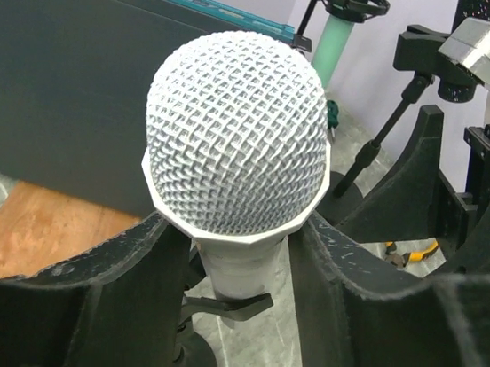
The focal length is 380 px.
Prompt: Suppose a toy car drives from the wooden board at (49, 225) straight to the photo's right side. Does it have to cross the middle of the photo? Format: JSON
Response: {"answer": "yes"}

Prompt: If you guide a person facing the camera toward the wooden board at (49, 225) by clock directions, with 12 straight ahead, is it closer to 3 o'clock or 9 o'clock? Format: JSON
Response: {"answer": "3 o'clock"}

